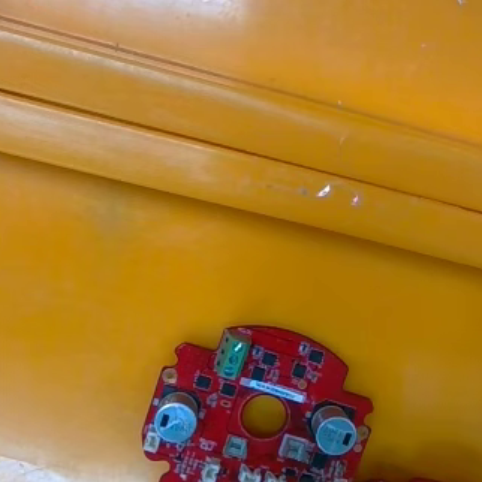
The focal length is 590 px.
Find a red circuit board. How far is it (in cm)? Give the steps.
Location: (304, 379)
Endpoints: (153, 395), (356, 466)
Apparent span = sqrt((356 - 153)**2 + (466 - 395)**2) = 215 px
Real span ~ 9.1 cm
Depth = focal length * real span / apparent span = 590 * 9.1 / 215 = 25.0 cm
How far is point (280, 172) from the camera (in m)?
0.160
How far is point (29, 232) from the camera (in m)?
0.227
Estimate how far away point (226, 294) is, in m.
0.237
